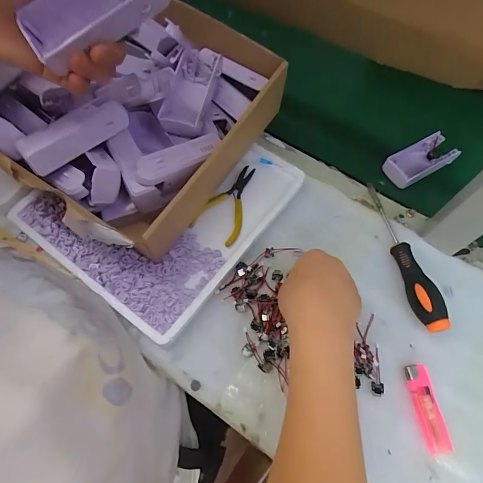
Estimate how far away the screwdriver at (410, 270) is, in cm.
41.5
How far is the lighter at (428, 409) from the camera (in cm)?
34.8
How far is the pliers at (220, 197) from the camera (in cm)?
43.2
